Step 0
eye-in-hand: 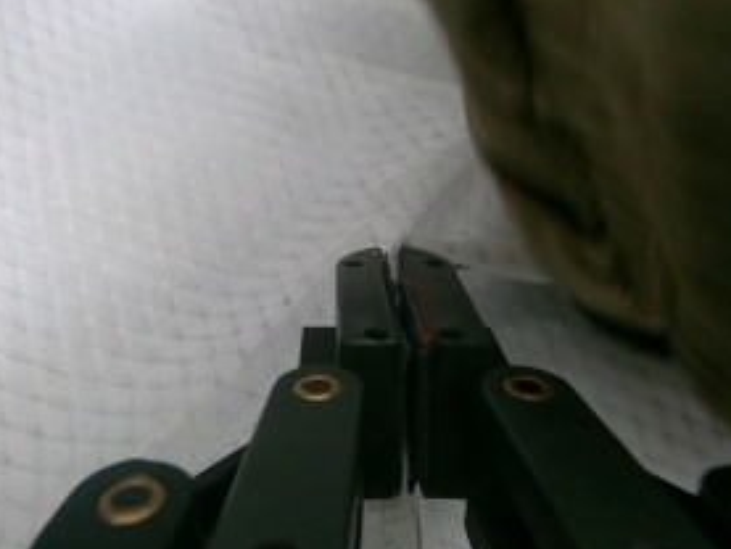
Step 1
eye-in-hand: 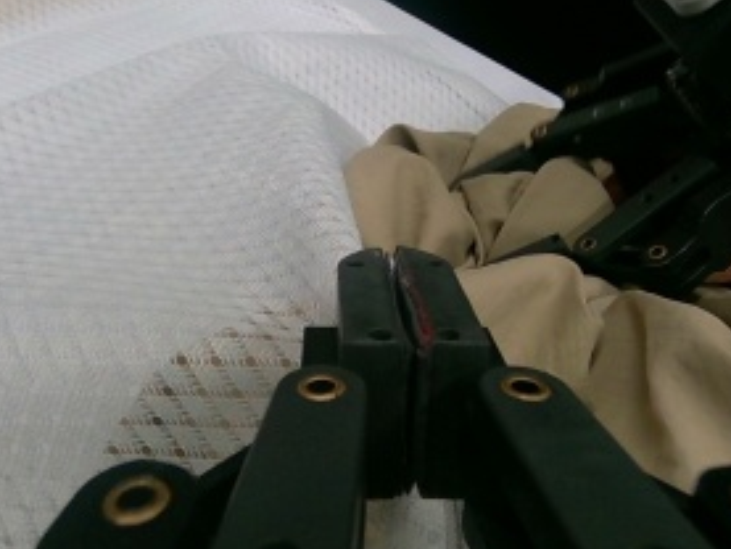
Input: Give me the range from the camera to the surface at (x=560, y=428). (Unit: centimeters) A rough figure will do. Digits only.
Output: 7
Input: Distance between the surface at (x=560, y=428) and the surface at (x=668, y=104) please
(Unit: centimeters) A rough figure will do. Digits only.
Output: 18
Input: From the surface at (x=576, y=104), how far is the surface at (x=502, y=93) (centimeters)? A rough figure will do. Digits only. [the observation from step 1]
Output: 14
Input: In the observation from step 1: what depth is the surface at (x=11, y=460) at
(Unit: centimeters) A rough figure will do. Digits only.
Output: 17
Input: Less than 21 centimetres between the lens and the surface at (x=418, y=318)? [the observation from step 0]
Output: Yep.
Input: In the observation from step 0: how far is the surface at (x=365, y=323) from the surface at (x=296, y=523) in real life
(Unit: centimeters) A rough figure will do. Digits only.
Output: 4
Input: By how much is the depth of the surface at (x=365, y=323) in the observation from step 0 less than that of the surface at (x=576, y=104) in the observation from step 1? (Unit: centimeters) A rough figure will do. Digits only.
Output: 15
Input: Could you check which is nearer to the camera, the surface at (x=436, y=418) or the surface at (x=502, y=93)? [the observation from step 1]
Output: surface at (x=436, y=418)
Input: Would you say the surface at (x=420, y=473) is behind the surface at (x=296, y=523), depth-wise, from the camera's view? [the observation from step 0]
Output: Yep.
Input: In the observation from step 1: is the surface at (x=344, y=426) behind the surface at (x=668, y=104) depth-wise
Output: Nope.
